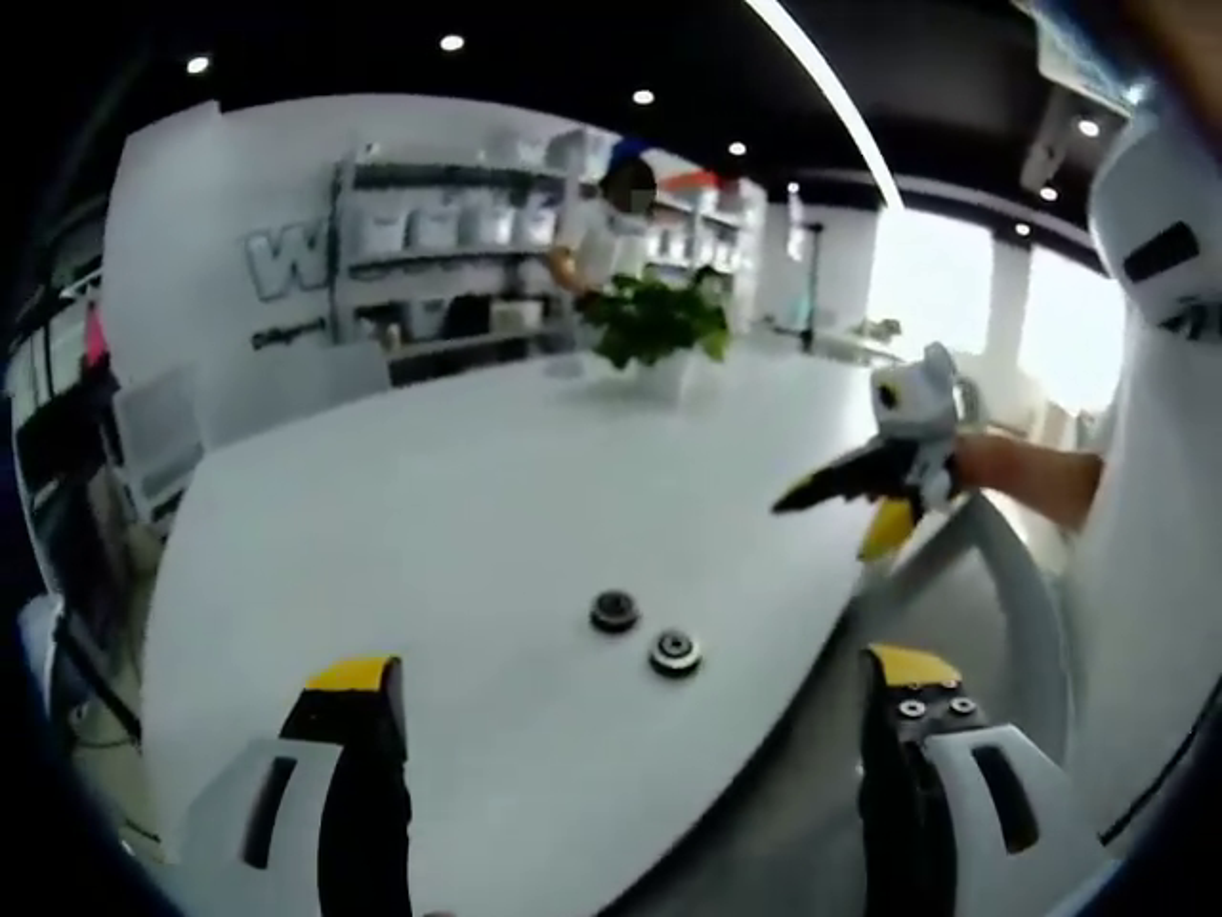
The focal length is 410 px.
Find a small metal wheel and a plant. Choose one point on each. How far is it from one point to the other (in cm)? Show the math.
Small metal wheel: at (676, 654), depth ≈ 30.5 cm
Plant: at (652, 319), depth ≈ 87.9 cm
Difference across the image ≈ 48.8 cm
Depth difference = 87.9 − 30.5 = 57.4 cm
Distance = √(difference across the image² + depth difference²) = √(48.8² + 57.4²) = 75.3 cm
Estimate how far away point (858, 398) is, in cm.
115.9
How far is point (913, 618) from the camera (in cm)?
26.2
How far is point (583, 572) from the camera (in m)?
0.421
